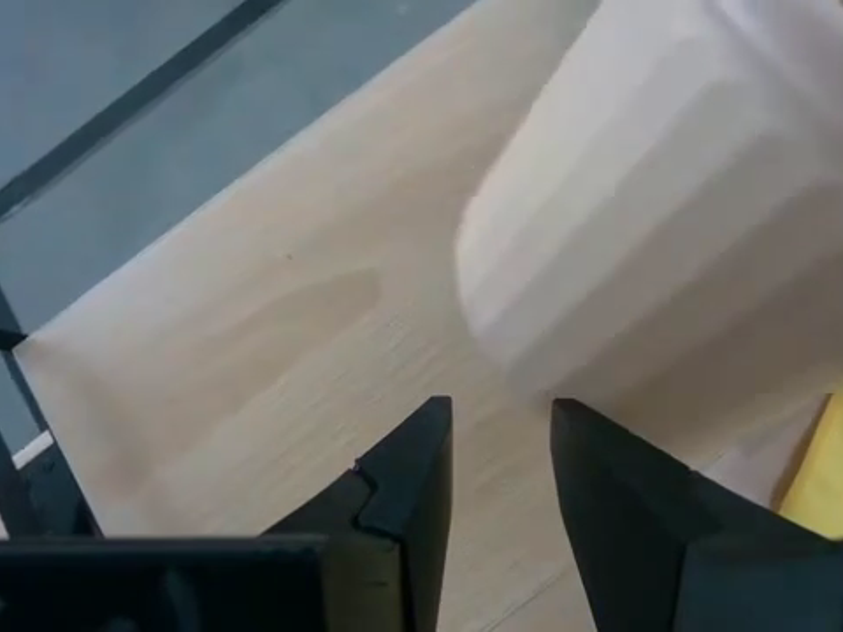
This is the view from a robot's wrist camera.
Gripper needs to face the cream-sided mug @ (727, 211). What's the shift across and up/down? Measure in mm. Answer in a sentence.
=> Before approaching the cream-sided mug @ (727, 211), the arm must first move 27 mm to the right and 43 mm up.
